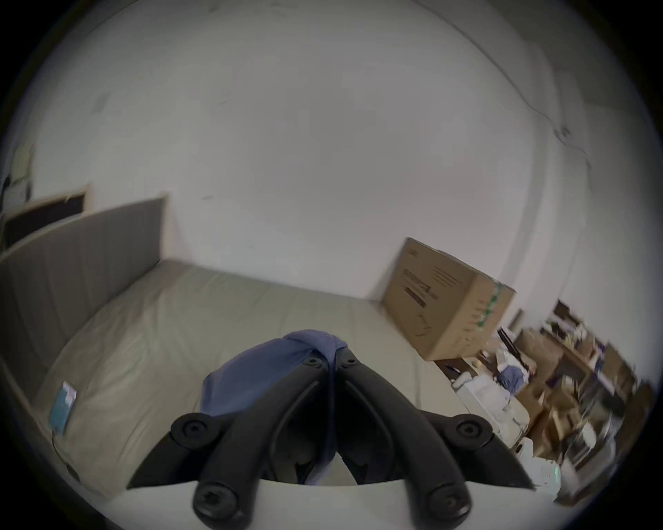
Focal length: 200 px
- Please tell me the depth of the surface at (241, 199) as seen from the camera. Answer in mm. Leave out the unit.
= 958
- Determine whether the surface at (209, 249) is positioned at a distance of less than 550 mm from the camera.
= No.
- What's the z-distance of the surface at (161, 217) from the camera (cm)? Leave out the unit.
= 84.1
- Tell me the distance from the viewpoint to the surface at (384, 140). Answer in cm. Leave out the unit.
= 97.7
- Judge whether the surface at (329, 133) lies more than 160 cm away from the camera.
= No.
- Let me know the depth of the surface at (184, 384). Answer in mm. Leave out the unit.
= 382
